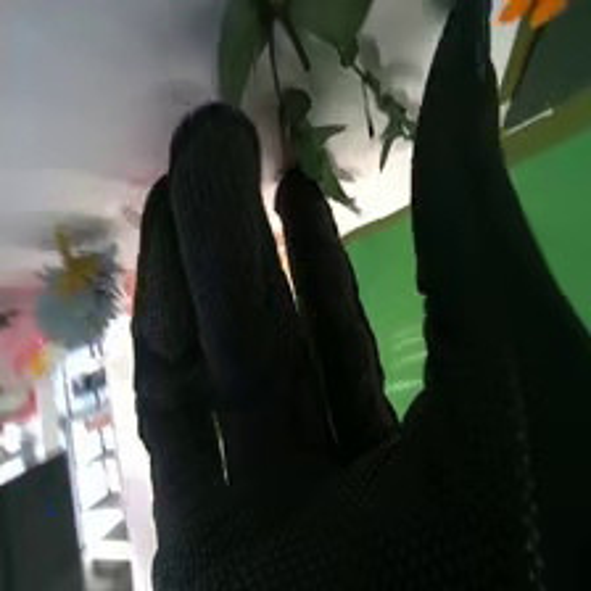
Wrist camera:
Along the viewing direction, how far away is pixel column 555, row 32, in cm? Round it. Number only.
13
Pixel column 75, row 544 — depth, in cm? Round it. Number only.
65
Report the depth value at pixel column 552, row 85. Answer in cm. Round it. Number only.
18
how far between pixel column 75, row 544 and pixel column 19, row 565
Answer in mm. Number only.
90
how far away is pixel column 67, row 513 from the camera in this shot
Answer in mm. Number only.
653
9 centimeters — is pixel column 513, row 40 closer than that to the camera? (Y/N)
N
